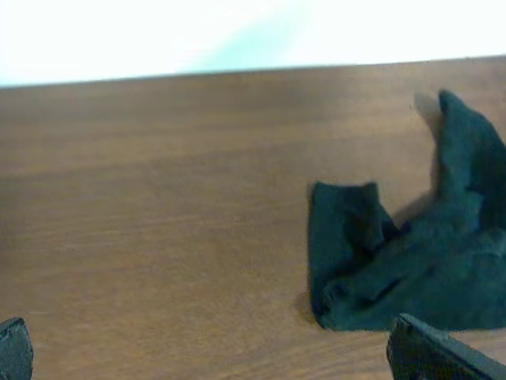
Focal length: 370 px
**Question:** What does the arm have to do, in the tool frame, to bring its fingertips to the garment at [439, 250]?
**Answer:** Right by 22.6 centimeters / down by 12.9 centimeters / forward by 23.9 centimeters

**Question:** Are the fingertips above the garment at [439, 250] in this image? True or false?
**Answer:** False

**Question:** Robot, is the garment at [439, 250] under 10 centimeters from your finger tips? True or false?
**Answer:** False

